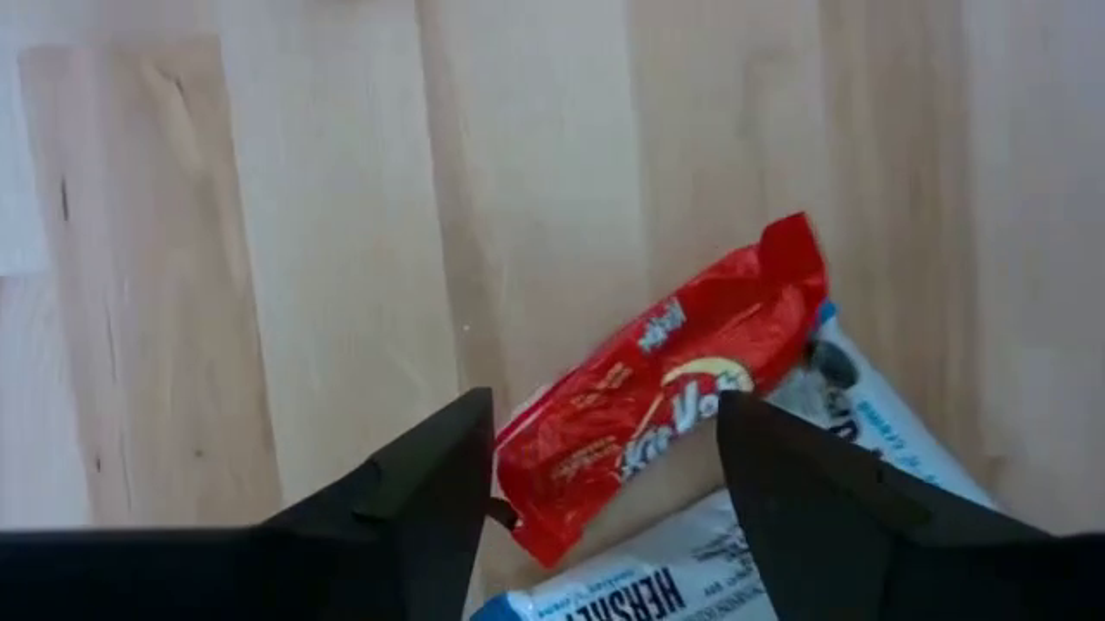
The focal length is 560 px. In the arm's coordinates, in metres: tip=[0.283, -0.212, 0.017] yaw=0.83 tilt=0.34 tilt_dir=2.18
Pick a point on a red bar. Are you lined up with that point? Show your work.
Red bar: pixel (665, 414)
Where the gripper would land: (604, 407)
Offset right in the picture: about 0.013 m
Offset up in the picture: about -0.002 m
Picture right, in the arm's axes = (cos(yaw), sin(yaw)) = (cos(0.83), sin(0.83)) = (0.675, 0.738)
Picture up, in the arm's axes = (-sin(yaw), cos(yaw)) = (-0.738, 0.675)
Move = offset right * picture right + offset up * picture up = 0.013 * (0.675, 0.738) + (-0.002) * (-0.738, 0.675) = (0.010, 0.008) m
Target = tip + move = (0.283, -0.212) + (0.010, 0.008) = (0.293, -0.204) m
Distance to move = sqrt(0.010^2 + 0.008^2) = 0.013 m
Lined up (within 0.02 m)? 0.013 < 0.02, so yes
